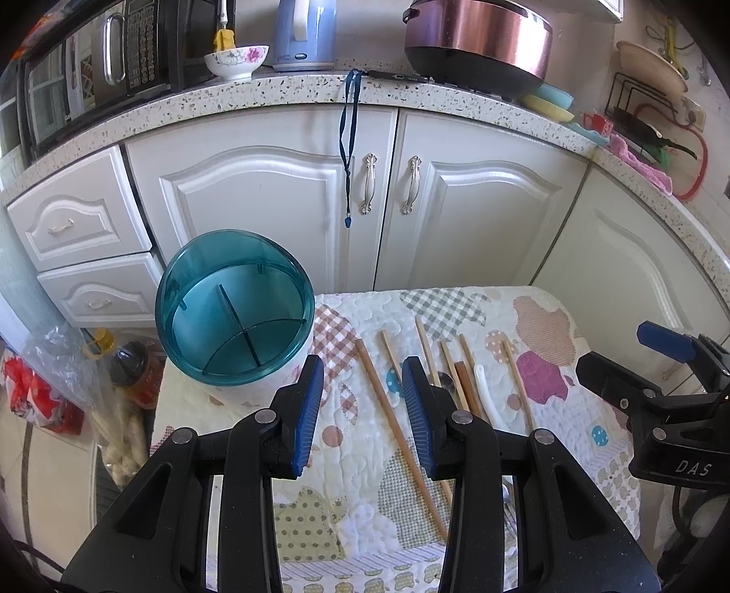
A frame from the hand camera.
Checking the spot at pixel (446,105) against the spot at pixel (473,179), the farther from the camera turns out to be the spot at pixel (473,179).
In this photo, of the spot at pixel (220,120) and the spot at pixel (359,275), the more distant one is the spot at pixel (359,275).
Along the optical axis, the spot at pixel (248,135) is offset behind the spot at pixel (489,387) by 45 millimeters.
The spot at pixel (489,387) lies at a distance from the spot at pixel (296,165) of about 403 millimeters.
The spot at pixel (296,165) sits 386 millimeters from the camera.
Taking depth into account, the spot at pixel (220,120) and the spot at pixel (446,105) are 321 millimeters apart.
